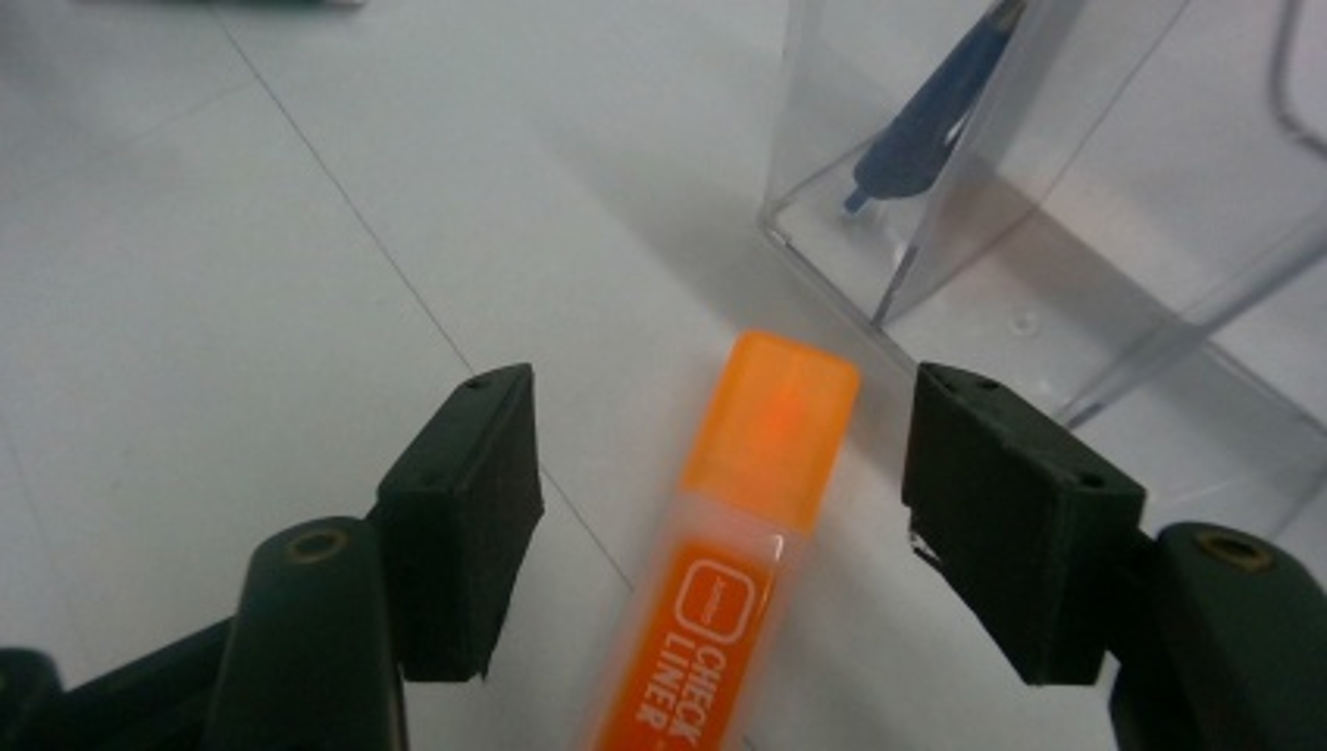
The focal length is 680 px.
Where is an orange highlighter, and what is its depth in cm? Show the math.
Position in the image: (712, 589)
Opposite edges: (664, 535), (791, 581)
Span in the image = √((791 - 664)² + (581 - 535)²) = 135 px
Physical span ≈ 2.3 cm
Distance = focal length · physical span / span in the image = 680 · 2.3 / 135 = 11.6 cm
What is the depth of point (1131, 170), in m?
0.174
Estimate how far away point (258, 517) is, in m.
0.142
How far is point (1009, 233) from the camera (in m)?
0.166
